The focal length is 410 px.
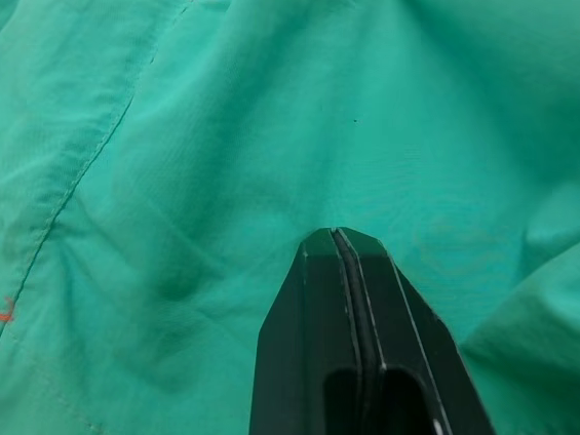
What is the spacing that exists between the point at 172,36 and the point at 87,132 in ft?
0.118

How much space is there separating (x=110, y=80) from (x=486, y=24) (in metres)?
0.096

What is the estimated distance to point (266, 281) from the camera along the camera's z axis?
93 millimetres

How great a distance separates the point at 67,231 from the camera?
0.307 ft

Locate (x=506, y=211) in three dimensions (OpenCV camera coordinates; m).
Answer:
(0.048, -0.001, 0.089)

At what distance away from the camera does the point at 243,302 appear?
9.1 centimetres

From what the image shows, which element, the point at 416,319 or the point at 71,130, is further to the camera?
the point at 71,130

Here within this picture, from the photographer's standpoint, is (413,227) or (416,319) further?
(413,227)

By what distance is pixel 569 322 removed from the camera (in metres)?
0.066

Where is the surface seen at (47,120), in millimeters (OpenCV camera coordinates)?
(-63, -25, 103)

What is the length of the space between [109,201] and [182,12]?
0.060m

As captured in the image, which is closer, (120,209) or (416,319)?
(416,319)

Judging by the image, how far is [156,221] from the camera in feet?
0.289

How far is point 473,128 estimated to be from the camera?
0.315 feet

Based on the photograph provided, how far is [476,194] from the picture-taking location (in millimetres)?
93

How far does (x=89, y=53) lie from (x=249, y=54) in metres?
0.048

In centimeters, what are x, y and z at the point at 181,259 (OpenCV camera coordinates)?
(-2.4, 0.9, 8.9)

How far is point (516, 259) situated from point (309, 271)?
4.6 cm

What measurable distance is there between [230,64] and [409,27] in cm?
4.9

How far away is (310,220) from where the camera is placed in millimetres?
96

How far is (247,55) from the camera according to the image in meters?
0.101
